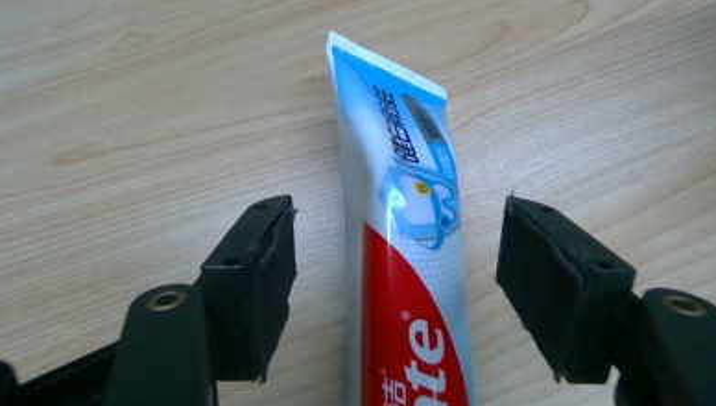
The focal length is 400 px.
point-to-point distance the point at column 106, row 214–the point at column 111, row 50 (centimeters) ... 8.9
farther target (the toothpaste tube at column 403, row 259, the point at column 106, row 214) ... point at column 106, row 214
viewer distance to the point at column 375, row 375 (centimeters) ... 10.2
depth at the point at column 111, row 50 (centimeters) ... 19.7
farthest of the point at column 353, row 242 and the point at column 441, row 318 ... point at column 353, row 242
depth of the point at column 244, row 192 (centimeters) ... 16.4
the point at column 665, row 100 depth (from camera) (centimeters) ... 17.1
